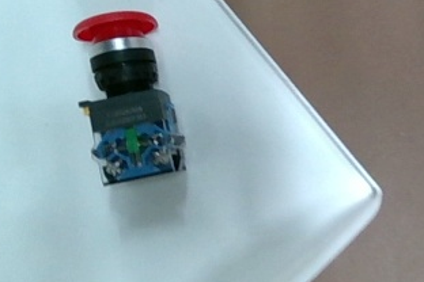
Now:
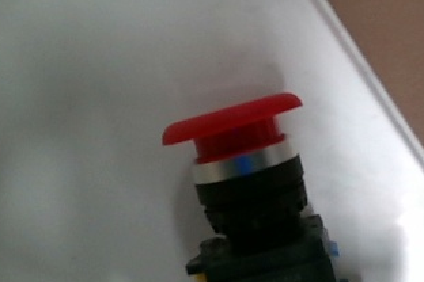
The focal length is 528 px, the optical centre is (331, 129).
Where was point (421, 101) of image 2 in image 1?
[260, 16]
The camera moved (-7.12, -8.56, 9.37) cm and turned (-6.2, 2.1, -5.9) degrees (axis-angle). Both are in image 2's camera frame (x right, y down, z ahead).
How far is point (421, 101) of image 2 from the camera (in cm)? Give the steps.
In image 1: (260, 16)
Lens distortion: small
With the camera's turn undone = (260, 16) rotated by (6.2, -2.1, 5.9) degrees = (253, -54)
Shift in x = 253 - 421 = -168 px
Pixels from centre = 253 - 331 = -78 px
Depth = (focal length × move right - pixels from centre × move ahead) / shift = (528 × (-7.12) - (-78) × 9.37) / (-168) = (-3759.36 - (-730.86)) / (-168) = -3028.5 / (-168) = 18.0 cm
